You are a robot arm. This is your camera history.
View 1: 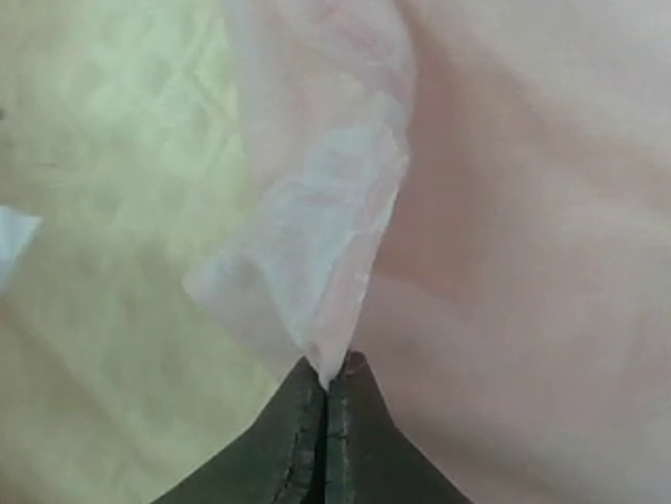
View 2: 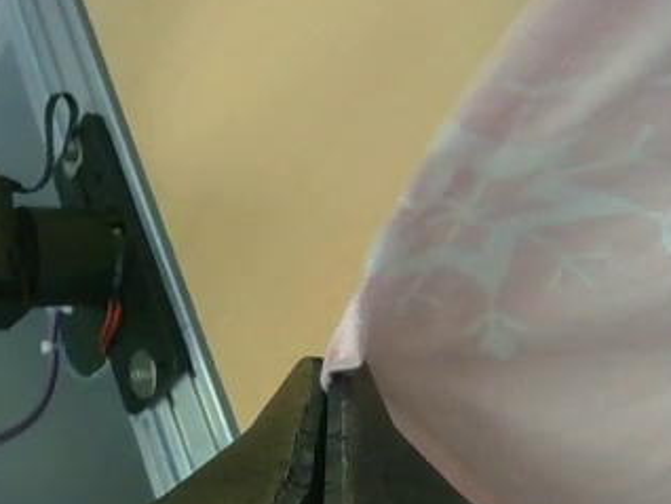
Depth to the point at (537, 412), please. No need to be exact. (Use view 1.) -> 165 millimeters
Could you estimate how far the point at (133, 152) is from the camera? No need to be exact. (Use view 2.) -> 534 millimeters
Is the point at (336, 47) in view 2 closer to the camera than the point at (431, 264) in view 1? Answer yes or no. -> no
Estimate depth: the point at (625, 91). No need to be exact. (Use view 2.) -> 275 millimeters
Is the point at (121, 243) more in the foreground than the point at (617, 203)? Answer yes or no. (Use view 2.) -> no
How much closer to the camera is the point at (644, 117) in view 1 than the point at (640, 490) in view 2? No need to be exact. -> 111 millimeters
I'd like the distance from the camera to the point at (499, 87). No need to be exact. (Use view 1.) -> 169 millimeters
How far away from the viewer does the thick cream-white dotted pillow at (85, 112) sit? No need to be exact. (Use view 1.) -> 189 millimeters
